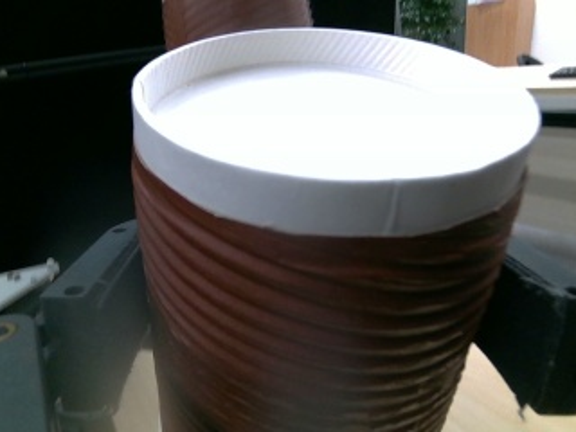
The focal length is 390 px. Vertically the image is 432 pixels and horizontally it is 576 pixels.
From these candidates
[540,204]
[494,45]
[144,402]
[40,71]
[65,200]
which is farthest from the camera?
[494,45]

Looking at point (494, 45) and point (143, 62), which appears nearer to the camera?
point (143, 62)

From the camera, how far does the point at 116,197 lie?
1.288 m

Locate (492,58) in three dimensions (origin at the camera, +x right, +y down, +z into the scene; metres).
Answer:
(1.866, -1.446, 3.673)

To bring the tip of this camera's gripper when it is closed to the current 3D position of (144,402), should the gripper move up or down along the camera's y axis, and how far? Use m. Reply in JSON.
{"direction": "down", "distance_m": 0.199}

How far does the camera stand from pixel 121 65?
1184mm

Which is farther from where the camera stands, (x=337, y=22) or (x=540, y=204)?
(x=540, y=204)

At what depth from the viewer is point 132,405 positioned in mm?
418

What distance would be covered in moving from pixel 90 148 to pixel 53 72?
0.776 feet

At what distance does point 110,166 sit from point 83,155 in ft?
0.290

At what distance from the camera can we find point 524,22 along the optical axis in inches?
133.97

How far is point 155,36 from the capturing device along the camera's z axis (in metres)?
1.236

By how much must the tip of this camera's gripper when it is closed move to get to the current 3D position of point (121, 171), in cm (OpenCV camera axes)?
(-55.9, -15.4, 116.2)

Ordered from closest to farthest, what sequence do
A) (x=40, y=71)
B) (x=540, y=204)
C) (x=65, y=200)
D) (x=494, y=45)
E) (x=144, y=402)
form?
(x=144, y=402) < (x=40, y=71) < (x=65, y=200) < (x=540, y=204) < (x=494, y=45)

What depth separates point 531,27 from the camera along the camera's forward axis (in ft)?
11.214

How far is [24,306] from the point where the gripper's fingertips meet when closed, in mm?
272

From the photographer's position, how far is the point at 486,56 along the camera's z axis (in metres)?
3.709

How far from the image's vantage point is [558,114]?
95.4cm

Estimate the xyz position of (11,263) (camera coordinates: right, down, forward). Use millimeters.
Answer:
(-863, 149, 1166)

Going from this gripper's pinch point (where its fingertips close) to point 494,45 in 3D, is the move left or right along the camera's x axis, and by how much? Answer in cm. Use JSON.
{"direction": "right", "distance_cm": 185.9}

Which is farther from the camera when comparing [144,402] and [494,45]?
[494,45]

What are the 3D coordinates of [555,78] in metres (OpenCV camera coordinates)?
(0.901, -0.466, 1.366)

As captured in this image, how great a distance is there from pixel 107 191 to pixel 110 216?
0.090 meters

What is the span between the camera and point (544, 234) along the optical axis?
143.3 centimetres

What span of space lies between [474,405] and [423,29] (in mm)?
4067

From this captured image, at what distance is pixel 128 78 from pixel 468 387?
1.220m

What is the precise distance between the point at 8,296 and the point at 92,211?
1089 millimetres
